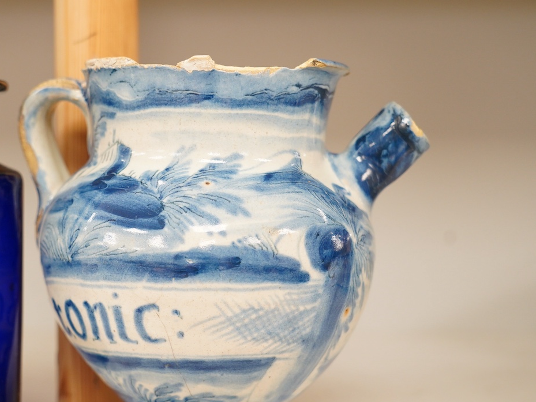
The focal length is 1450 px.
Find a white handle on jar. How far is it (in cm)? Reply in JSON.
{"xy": [44, 135], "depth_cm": 65.9}
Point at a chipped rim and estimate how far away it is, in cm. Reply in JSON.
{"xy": [210, 64], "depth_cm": 58.8}
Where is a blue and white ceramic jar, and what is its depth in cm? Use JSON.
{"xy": [208, 253], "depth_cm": 57.0}
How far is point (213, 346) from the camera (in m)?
0.581
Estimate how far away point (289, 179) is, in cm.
59.3
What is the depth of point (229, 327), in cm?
57.7
